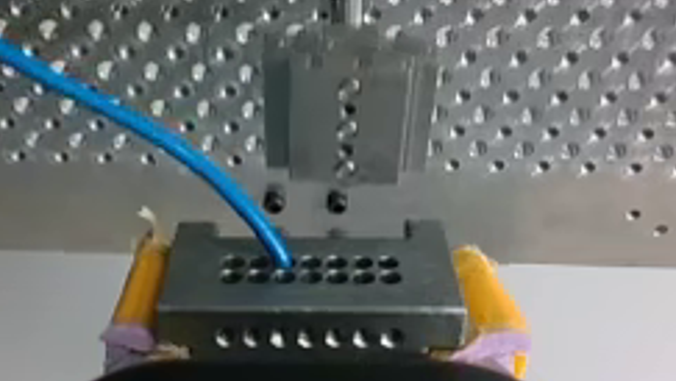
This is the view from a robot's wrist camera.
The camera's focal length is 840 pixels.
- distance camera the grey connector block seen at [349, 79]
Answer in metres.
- 0.211 m.
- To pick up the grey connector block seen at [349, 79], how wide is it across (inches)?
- 1.7 in.
